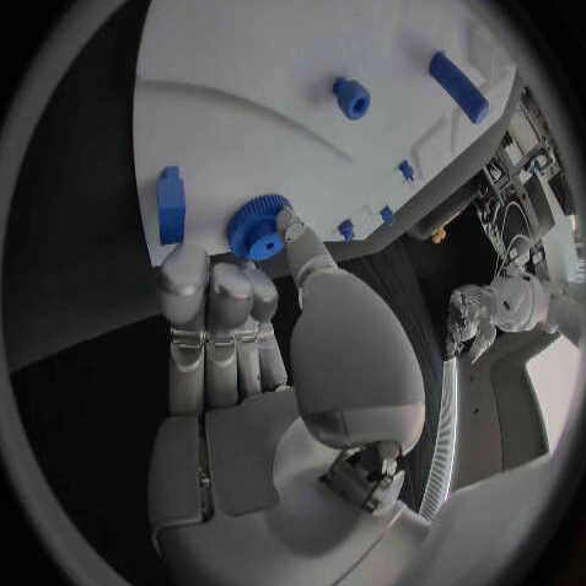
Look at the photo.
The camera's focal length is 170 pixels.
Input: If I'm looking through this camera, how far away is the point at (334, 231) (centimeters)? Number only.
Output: 23.3
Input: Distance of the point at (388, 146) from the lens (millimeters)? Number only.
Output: 115
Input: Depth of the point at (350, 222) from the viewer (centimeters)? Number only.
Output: 21.9
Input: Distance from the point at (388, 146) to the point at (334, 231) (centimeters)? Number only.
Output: 12.6
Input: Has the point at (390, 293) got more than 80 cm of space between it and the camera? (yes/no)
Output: Yes
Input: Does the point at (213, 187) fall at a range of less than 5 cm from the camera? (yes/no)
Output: No
